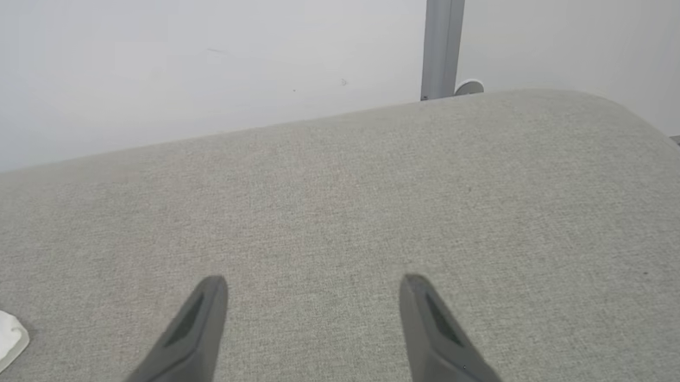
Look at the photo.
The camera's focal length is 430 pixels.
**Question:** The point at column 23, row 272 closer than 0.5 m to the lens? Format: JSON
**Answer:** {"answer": true}

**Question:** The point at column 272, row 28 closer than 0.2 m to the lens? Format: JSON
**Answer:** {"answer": false}

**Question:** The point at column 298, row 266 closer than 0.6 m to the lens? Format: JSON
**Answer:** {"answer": true}

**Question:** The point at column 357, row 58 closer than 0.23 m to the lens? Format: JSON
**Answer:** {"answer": false}

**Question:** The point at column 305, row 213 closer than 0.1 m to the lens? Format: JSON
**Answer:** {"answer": false}

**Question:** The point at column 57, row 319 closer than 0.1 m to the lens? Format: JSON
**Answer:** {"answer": false}

